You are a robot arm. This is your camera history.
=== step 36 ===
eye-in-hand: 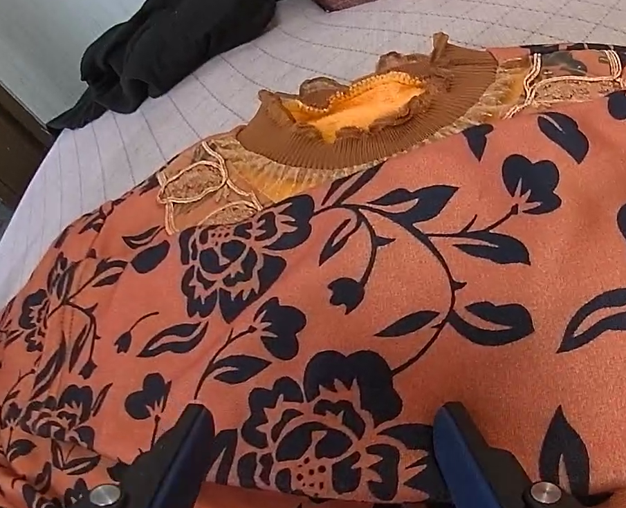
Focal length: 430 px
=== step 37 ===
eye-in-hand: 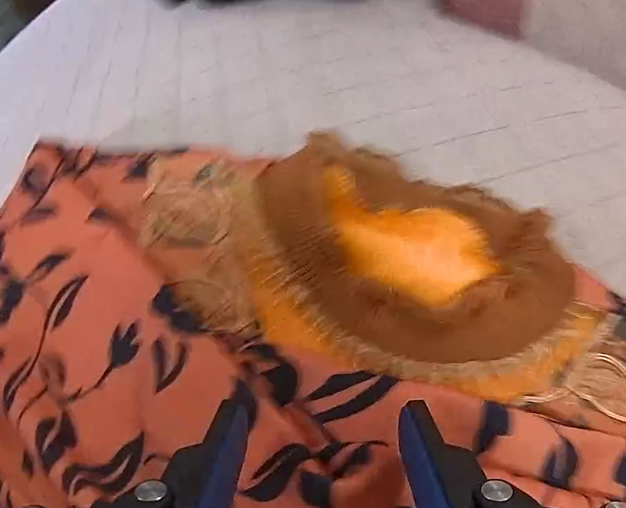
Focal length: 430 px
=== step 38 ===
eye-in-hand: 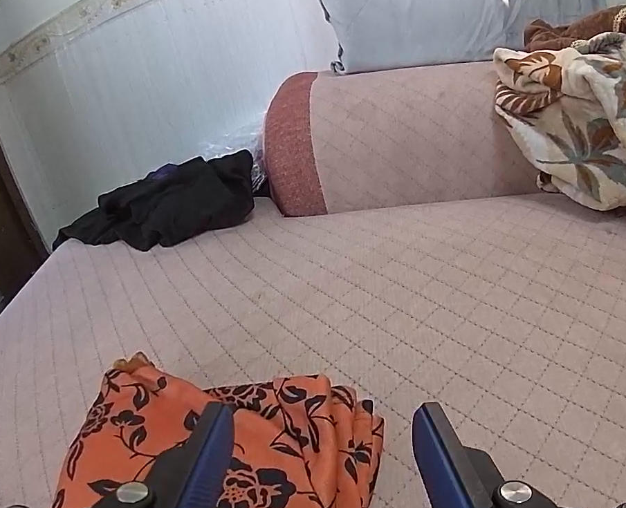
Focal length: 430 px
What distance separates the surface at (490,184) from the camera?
0.599m.
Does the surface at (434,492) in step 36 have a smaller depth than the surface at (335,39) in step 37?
Yes.
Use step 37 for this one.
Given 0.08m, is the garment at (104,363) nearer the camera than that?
No.
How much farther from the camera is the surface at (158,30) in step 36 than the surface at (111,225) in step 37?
0.215m.
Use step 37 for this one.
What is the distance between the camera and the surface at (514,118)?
0.233m.
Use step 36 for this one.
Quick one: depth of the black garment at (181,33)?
0.407m.
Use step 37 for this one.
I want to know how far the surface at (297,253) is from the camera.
0.185m.
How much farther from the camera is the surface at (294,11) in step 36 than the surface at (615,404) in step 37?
0.328m.
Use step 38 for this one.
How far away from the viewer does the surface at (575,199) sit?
0.498m.
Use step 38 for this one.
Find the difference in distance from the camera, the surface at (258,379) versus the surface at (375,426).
0.069m.
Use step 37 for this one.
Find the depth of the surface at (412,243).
0.180m.
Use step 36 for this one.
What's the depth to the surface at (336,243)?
0.155m.
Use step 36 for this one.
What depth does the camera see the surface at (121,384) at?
0.186m.
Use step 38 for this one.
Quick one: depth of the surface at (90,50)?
0.894m.
